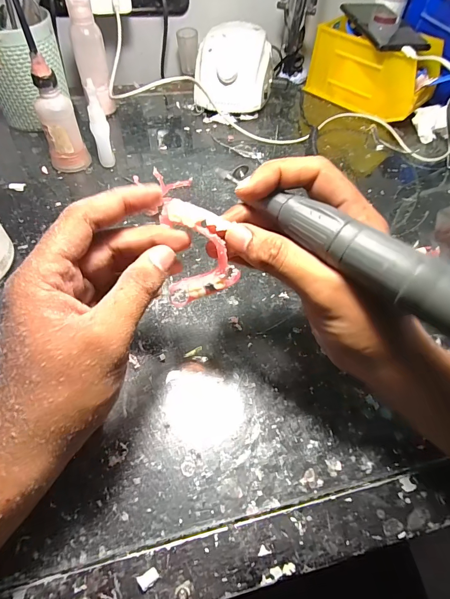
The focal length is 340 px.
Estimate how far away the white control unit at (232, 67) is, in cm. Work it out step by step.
Opposite edges: (233, 21), (232, 115)
Actual size ~ 13.5 cm
Apparent size = sqrt((233 - 232)**2 + (115 - 21)**2) = 94 px
Distance from the camera = focal length * actual size / apparent size = 340 * 13.5 / 94 = 48.8 cm
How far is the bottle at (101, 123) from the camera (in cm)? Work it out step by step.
Opposite edges: (87, 79), (110, 168)
Actual size ~ 10.2 cm
Apparent size = sqrt((110 - 87)**2 + (168 - 79)**2) = 92 px
Distance from the camera = focal length * actual size / apparent size = 340 * 10.2 / 92 = 37.7 cm
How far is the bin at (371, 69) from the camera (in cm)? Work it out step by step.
Opposite edges: (314, 39), (431, 97)
Actual size ~ 19.6 cm
Apparent size = sqrt((431 - 314)**2 + (97 - 39)**2) = 131 px
Distance from the camera = focal length * actual size / apparent size = 340 * 19.6 / 131 = 50.9 cm
